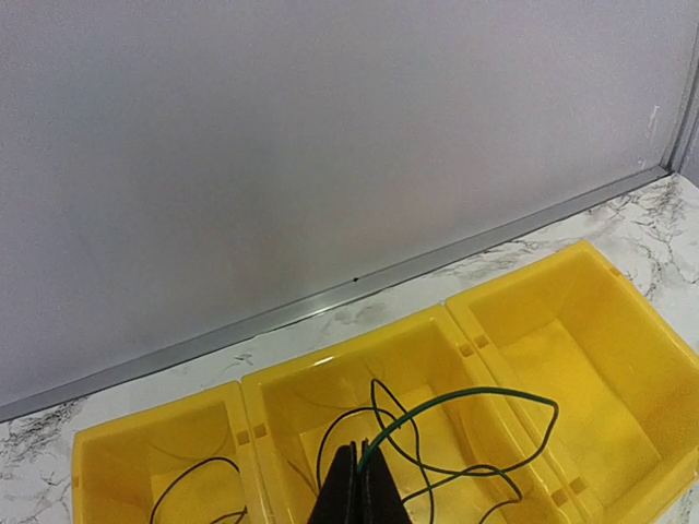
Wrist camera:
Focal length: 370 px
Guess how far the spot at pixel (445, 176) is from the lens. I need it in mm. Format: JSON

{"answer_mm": 302}

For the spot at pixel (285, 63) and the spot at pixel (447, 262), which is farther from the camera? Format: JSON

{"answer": "spot at pixel (447, 262)"}

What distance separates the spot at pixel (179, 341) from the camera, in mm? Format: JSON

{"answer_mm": 312}

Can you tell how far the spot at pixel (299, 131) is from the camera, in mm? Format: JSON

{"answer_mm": 232}

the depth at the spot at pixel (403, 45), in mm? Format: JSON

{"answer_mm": 213}

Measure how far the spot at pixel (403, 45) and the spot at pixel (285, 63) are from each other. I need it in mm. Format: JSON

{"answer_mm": 80}

